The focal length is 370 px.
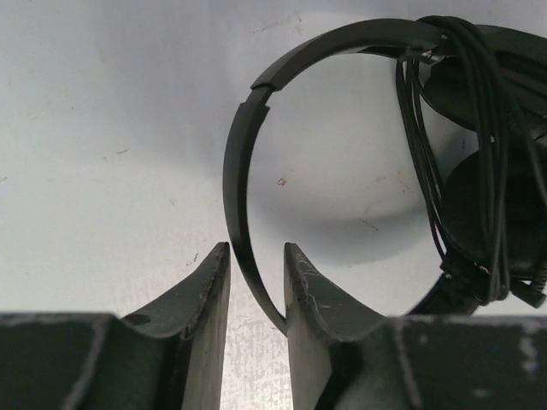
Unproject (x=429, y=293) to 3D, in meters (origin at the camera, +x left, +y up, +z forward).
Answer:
(-0.081, -0.046, 0.192)

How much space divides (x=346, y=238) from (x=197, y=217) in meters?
0.081

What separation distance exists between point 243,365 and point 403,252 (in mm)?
114

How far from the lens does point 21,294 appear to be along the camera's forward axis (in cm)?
16.3

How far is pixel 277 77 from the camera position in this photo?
130 mm

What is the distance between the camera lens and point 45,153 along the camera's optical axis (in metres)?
0.146

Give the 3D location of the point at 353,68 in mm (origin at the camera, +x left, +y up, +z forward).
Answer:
(-36, 62, 169)

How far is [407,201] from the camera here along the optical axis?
202mm

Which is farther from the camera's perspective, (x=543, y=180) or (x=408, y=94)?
(x=408, y=94)

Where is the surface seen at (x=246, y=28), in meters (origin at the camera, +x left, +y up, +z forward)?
(0.011, 0.073, 0.151)

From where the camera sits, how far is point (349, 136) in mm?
180

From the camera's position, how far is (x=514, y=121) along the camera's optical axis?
13.5cm

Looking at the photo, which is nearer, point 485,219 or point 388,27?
point 388,27

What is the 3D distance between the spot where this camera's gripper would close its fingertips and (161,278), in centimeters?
6.0

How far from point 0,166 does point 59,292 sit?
62mm

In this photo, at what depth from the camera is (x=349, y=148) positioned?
0.597 feet

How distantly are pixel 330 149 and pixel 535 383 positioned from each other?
15.4 cm

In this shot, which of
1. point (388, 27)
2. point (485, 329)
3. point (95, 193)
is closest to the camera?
point (485, 329)

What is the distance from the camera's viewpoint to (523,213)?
15.7 cm

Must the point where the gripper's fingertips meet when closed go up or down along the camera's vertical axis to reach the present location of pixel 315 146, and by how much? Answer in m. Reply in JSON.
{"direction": "up", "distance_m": 0.046}

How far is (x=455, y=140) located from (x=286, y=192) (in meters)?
0.092

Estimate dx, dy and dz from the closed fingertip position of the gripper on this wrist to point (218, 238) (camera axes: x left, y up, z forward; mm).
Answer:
(20, 2, 30)

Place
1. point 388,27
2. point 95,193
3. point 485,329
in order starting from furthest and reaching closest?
point 95,193 → point 388,27 → point 485,329

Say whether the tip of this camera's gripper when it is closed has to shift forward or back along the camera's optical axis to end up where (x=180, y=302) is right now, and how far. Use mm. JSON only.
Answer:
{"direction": "back", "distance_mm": 64}

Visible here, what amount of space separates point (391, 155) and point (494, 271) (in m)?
0.071

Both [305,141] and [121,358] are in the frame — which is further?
[305,141]

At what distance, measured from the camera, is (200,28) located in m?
0.146
